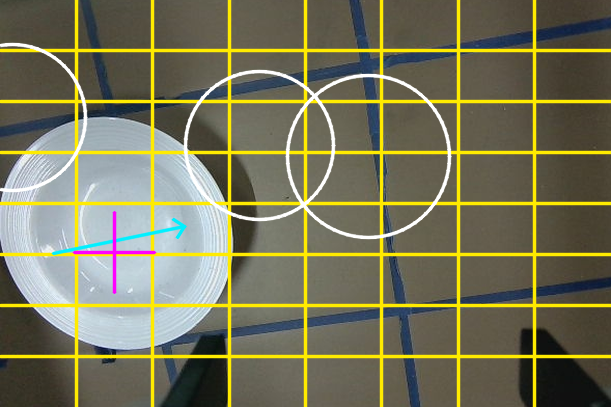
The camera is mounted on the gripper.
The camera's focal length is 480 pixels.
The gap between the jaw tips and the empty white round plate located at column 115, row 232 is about 38.8 centimeters.
